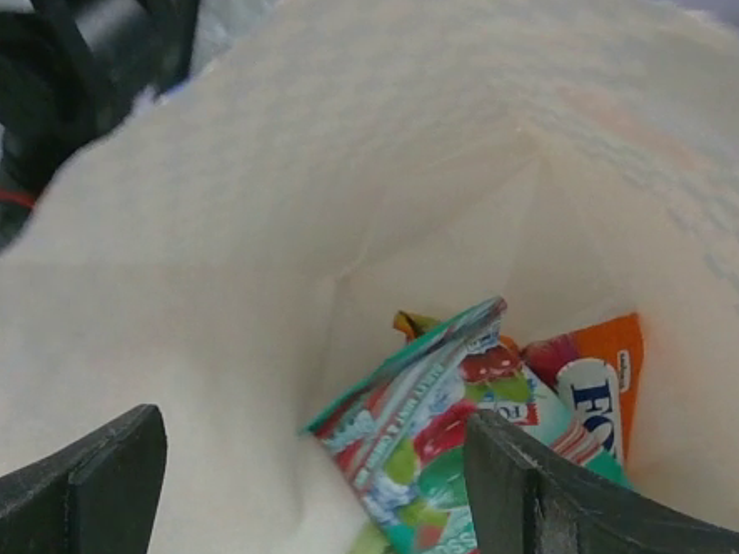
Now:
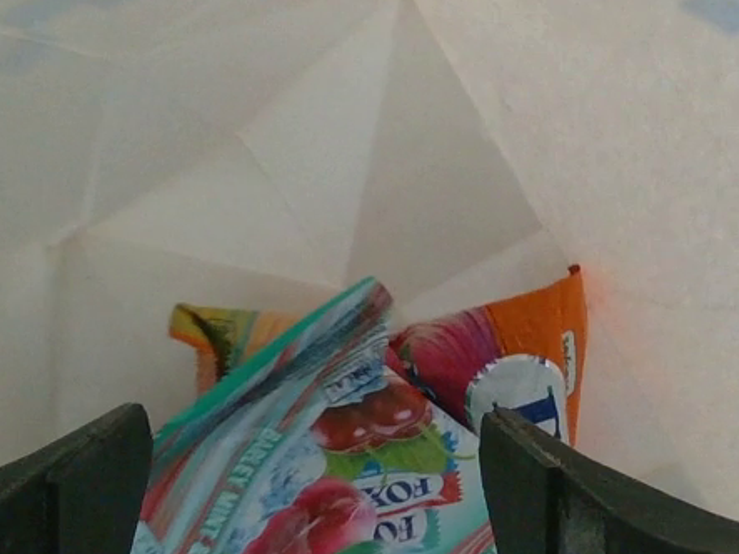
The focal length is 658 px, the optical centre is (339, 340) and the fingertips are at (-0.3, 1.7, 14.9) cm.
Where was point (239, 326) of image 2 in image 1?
[430, 325]
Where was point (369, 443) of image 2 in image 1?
[487, 378]
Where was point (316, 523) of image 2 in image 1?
[456, 423]
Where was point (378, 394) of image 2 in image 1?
[494, 349]
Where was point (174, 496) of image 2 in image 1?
[386, 396]
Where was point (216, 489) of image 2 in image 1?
[406, 396]
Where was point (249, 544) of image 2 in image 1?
[420, 432]
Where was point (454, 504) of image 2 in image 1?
[534, 426]
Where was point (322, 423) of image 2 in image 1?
[464, 363]
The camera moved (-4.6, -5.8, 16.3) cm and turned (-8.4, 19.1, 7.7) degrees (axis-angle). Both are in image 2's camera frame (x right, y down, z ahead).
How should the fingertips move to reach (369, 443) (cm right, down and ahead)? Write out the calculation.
Match in image 1: (487, 378)
Lens distortion: small
Without the rotation = (487, 378) rotated by (8.4, -19.1, -7.7) degrees = (262, 276)
Parallax in y = 276 - 443 = -167 px
Pixels from centre = 276 - 340 = -64 px
Depth = (focal length * move down - pixels from centre * move ahead) / parallax = (658 * (-5.8) - (-64) * 16.3) / (-167) = (-3816.4 - (-1043.2)) / (-167) = -2773.2 / (-167) = 16.6 cm
Right of the camera = (x - centre x) * depth / focal length = (369 - 339) * 16.6 / 658 = 0.8 cm
Down from the camera = (y - centre y) * depth / focal length = (443 - 340) * 16.6 / 658 = 2.6 cm
Offset = (right, down, depth) - fingertips = (0.8, 2.6, 16.6) - (-0.3, 1.7, 14.9) = (1.1, 0.9, 1.7) cm
Would closing now pinch that exact spot? no
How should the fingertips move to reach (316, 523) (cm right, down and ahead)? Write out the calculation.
Match in image 1: (456, 423)
Lens distortion: small
Without the rotation = (456, 423) rotated by (8.4, -19.1, -7.7) degrees = (238, 324)
Parallax in y = 324 - 523 = -199 px
Pixels from centre = 324 - 340 = -16 px
Depth = (focal length * move down - pixels from centre * move ahead) / parallax = (658 * (-5.8) - (-16) * 16.3) / (-199) = (-3816.4 - (-260.8)) / (-199) = -3555.6 / (-199) = 17.9 cm
Right of the camera = (x - centre x) * depth / focal length = (316 - 339) * 17.9 / 658 = -0.6 cm
Down from the camera = (y - centre y) * depth / focal length = (523 - 340) * 17.9 / 658 = 5.0 cm
Offset = (right, down, depth) - fingertips = (-0.6, 5.0, 17.9) - (-0.3, 1.7, 14.9) = (-0.3, 3.3, 3.0) cm
Would closing now pinch that exact spot? no
